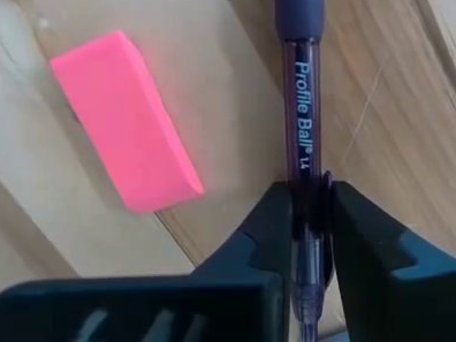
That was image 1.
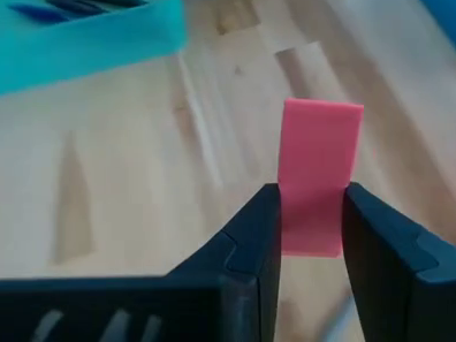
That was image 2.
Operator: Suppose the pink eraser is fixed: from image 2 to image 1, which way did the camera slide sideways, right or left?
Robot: right
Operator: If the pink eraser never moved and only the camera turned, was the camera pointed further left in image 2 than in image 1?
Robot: yes
